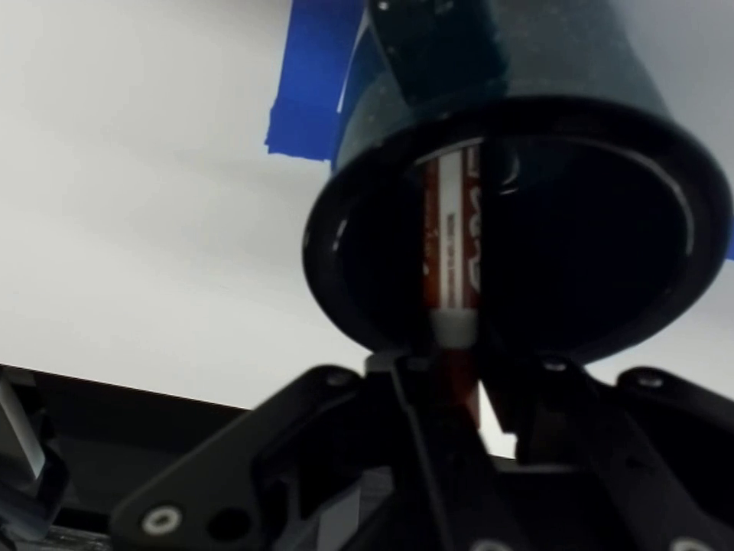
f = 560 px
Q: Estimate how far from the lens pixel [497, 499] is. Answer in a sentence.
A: The distance between the lens and pixel [497, 499] is 3.1 inches.
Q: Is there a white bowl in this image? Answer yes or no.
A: no
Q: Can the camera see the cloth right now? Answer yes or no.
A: no
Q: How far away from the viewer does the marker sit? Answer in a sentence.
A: The z-distance from the camera to the marker is 6.3 inches.
